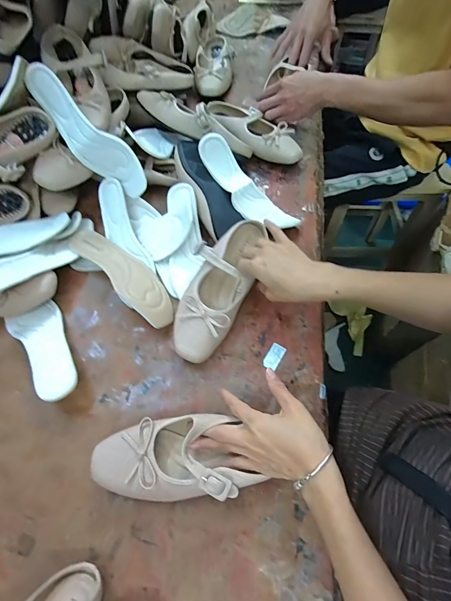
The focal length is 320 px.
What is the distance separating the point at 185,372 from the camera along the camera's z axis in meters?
0.476

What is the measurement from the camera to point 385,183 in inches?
31.00

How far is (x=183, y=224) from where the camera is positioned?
0.547 meters

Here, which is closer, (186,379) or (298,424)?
(298,424)

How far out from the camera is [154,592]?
0.358 metres

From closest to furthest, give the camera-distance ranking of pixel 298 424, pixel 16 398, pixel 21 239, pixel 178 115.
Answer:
pixel 298 424, pixel 16 398, pixel 21 239, pixel 178 115

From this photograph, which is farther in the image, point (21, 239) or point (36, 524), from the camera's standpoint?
point (21, 239)

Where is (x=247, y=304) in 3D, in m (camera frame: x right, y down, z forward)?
(0.035, 0.007, 0.515)

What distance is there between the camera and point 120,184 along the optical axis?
0.563m

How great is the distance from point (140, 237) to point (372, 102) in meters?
0.496

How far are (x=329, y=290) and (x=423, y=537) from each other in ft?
0.915

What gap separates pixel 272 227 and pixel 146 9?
1.760ft

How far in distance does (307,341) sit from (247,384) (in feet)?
0.368

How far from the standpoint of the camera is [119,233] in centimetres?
55.6

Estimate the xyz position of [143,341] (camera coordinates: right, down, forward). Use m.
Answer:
(-0.127, 0.063, 0.496)

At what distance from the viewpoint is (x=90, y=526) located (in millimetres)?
389

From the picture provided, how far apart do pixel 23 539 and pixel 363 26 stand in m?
1.982

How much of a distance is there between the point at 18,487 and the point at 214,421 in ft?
0.870

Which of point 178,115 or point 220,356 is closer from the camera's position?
point 220,356

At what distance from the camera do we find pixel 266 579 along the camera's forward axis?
1.183 feet

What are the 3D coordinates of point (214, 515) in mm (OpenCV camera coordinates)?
(-13, 259, 390)

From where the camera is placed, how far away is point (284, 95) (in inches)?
25.48

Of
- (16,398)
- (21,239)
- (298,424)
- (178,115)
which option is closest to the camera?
(298,424)
